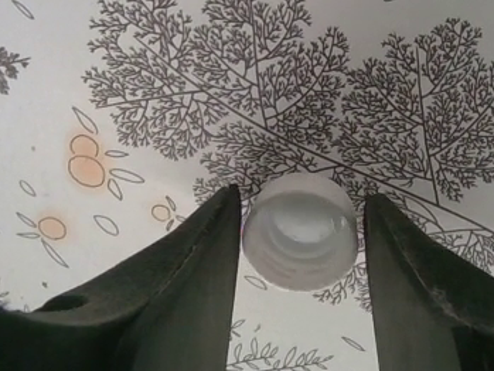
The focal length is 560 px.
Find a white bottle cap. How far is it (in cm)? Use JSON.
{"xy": [300, 242], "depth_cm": 15.5}
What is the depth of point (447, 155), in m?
0.150
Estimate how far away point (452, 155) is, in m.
0.149
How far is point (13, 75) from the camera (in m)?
0.153
